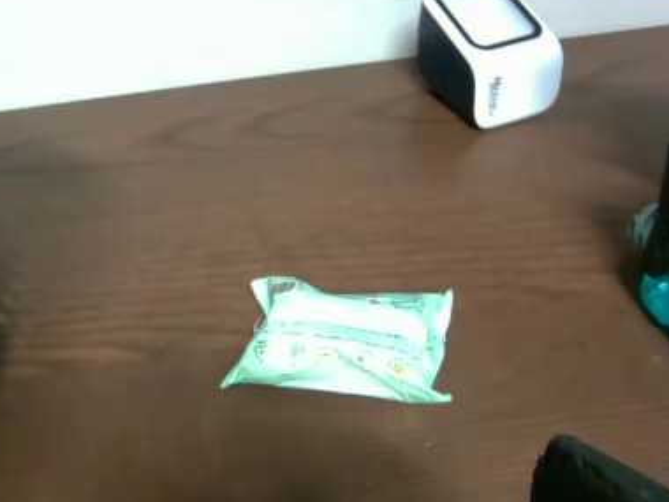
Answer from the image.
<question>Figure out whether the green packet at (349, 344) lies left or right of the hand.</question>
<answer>right</answer>
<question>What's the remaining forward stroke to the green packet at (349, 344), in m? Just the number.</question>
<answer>0.196</answer>
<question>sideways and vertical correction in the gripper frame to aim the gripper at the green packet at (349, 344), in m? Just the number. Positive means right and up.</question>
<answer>(0.050, -0.108)</answer>
